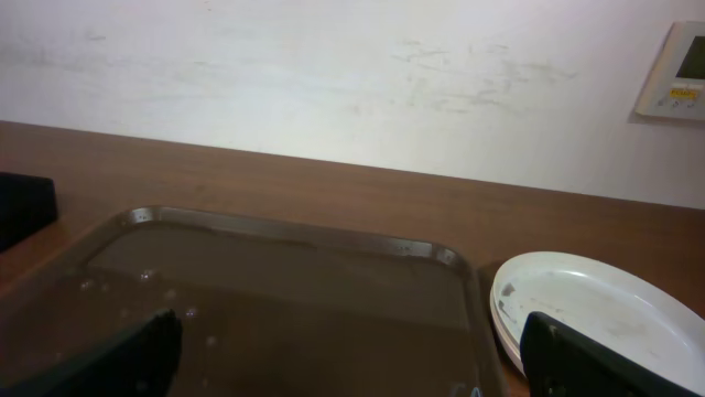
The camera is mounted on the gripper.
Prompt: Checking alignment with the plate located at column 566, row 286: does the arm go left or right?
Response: right

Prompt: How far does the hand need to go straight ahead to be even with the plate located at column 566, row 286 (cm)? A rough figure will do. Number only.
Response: 22

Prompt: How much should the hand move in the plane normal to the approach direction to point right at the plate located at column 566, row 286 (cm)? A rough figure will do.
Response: right 22 / down 16

